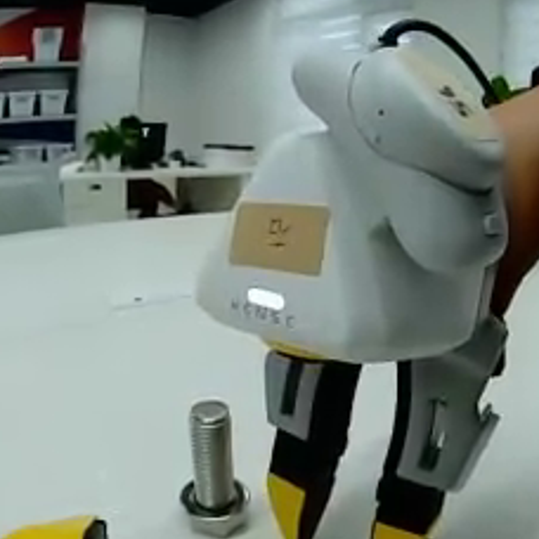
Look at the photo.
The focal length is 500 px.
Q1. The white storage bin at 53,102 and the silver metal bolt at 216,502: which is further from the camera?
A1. the white storage bin

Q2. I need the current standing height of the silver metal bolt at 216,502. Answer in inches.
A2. 2.6 inches

